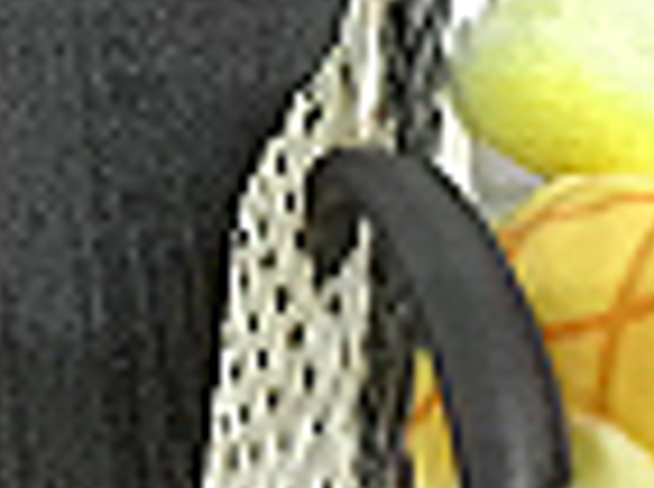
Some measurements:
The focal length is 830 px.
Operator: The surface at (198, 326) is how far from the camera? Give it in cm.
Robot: ~32.3 cm
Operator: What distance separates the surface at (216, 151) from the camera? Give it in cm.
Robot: ~34.9 cm
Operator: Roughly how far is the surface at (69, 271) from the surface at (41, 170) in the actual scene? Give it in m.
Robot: ~0.042 m
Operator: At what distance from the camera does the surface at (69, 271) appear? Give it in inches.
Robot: ~12.4 in
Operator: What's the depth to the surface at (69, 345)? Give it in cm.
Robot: ~30.8 cm
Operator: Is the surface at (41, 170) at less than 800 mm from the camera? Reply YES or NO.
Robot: YES
